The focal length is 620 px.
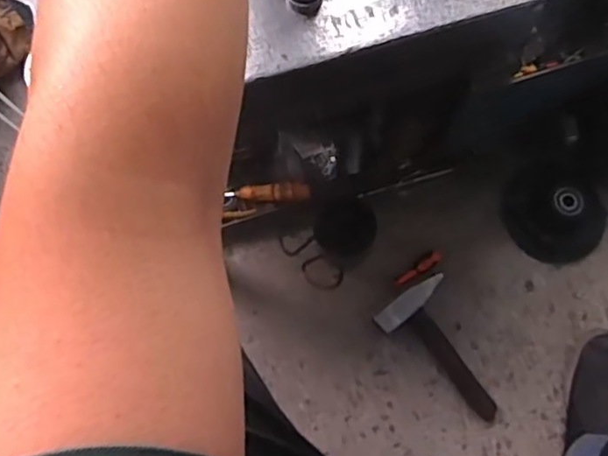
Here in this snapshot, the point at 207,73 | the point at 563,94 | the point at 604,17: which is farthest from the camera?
the point at 563,94

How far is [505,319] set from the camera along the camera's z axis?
935 mm

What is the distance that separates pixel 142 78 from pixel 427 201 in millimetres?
779

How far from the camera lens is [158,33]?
20.4 centimetres

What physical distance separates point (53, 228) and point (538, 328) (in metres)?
0.86

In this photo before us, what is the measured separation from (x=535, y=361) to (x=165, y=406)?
0.82 m

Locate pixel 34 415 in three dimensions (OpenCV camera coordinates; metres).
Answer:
(-0.077, 0.052, 0.185)

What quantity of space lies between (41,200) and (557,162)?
2.871ft

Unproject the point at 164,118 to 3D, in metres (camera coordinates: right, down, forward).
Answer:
(-0.046, -0.037, 0.203)

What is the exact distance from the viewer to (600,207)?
3.145 ft

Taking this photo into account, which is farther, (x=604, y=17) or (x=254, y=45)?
(x=604, y=17)

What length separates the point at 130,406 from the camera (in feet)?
0.62

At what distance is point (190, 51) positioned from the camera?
20.9 cm

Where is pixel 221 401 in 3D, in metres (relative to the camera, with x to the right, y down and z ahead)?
(-0.027, 0.056, 0.215)

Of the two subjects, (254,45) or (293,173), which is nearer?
(254,45)

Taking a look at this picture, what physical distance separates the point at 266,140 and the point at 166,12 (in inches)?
28.26

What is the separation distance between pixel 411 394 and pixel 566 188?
370mm

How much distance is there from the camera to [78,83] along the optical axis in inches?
7.70

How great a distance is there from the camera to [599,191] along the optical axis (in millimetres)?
962

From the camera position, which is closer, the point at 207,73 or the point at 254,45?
the point at 207,73

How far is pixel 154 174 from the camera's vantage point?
0.20 meters

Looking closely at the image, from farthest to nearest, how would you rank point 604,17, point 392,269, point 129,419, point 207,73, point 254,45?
point 392,269, point 604,17, point 254,45, point 207,73, point 129,419

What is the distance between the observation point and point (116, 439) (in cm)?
18.4
